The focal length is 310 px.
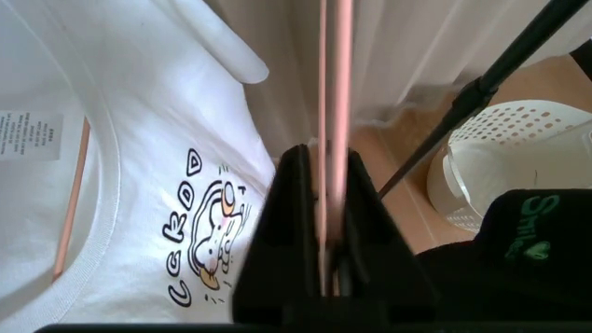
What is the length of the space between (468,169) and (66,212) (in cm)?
120.4

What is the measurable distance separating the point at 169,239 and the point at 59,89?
17.4 centimetres

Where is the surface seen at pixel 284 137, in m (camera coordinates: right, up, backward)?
(-0.032, 0.083, -0.877)

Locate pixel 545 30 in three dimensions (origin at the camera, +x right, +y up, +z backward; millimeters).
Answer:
(190, 103, -231)

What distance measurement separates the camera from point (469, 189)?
1100mm

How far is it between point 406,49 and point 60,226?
771 millimetres

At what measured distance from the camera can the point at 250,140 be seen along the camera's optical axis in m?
0.552

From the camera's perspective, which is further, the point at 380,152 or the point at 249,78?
the point at 380,152

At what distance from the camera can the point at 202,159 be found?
368mm

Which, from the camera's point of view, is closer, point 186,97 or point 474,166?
point 186,97

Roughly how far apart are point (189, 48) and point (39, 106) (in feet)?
0.570

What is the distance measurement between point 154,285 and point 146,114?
15.6 cm

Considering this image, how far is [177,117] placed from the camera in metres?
0.311

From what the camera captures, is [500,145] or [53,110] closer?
[53,110]

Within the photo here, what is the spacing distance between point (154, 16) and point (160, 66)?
42 mm

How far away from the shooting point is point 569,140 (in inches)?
33.99

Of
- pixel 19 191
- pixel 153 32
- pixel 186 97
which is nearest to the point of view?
pixel 19 191

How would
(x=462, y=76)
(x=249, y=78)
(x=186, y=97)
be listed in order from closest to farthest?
(x=186, y=97) → (x=249, y=78) → (x=462, y=76)

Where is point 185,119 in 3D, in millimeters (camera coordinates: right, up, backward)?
(-118, 50, -326)

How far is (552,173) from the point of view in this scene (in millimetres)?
932

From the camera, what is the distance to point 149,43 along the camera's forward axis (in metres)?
0.257

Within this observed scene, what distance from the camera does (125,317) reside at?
0.744ft

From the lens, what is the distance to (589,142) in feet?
2.682
